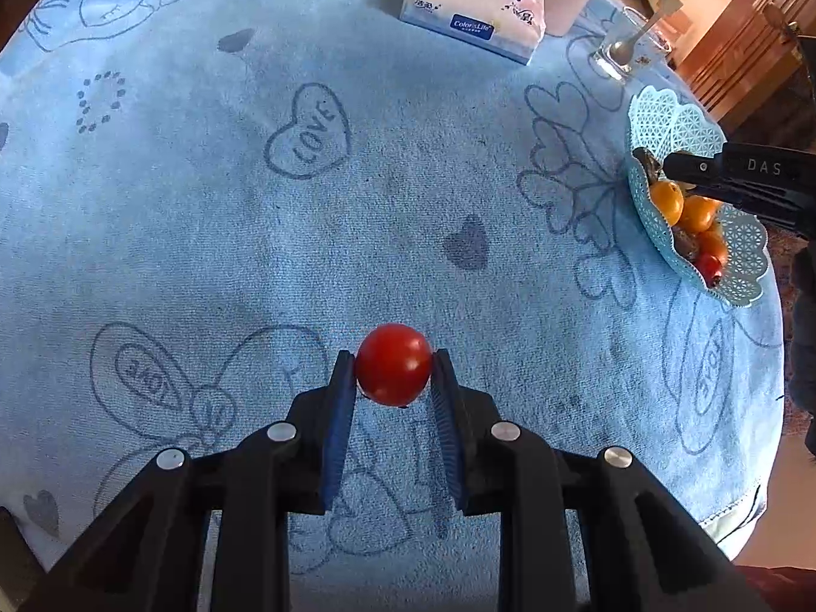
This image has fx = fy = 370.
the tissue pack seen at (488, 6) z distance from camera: 26 centimeters
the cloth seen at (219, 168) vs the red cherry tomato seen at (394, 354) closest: the red cherry tomato
